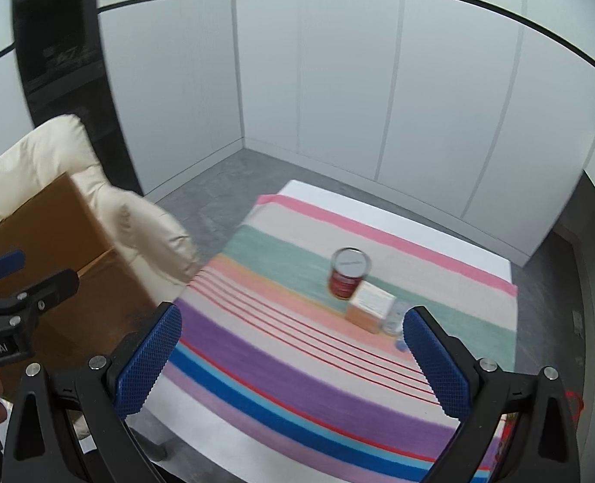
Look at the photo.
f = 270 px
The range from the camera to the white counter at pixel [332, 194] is 0.584 m.
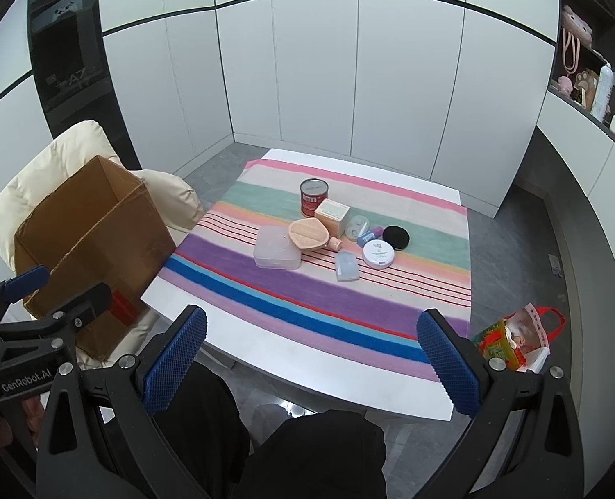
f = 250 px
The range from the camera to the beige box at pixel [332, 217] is 0.439 m.
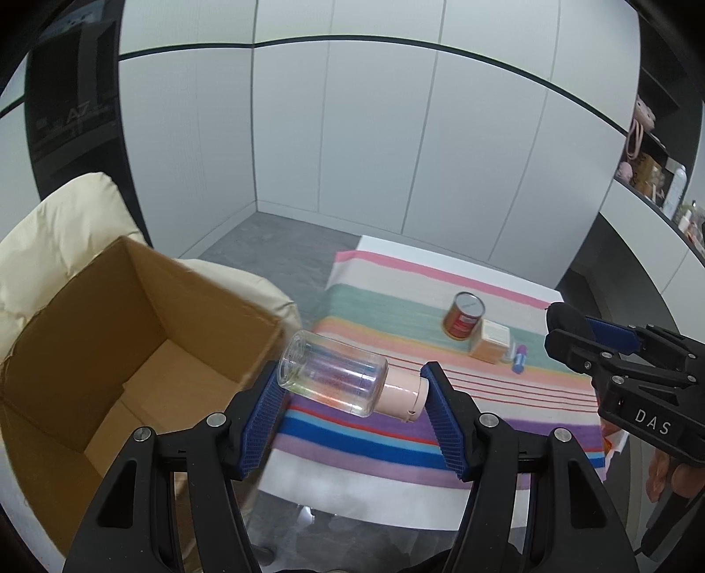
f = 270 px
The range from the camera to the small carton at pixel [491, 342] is 0.367 m.
